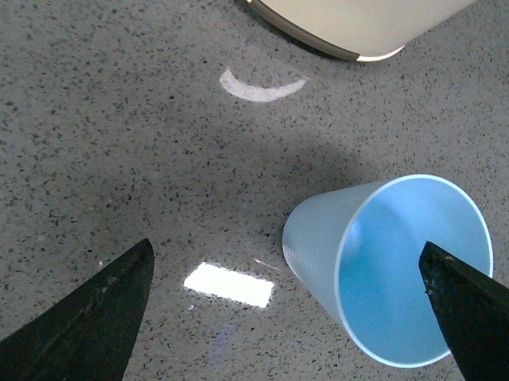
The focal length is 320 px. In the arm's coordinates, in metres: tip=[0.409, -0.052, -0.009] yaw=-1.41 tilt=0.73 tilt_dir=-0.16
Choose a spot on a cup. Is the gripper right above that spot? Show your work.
Cup: pixel (354, 240)
Where the gripper would land: (225, 254)
Gap right in the picture ~ 0.082 m
Gap up in the picture ~ 0.010 m
Picture right, in the arm's axes = (cos(yaw), sin(yaw)) = (cos(-1.41), sin(-1.41)) = (0.160, -0.987)
Picture up, in the arm's axes = (-sin(yaw), cos(yaw)) = (0.987, 0.160)
Move = gap right * picture right + gap up * picture up = 0.082 * (0.160, -0.987) + 0.010 * (0.987, 0.160) = (0.023, -0.079) m
Goal = tip + move = (0.409, -0.052) + (0.023, -0.079) = (0.432, -0.131) m
Distance to move = sqrt(0.023**2 + (-0.079)**2) = 0.082 m
Lined up (within 0.02 m)? 0.082 >= 0.02, so no
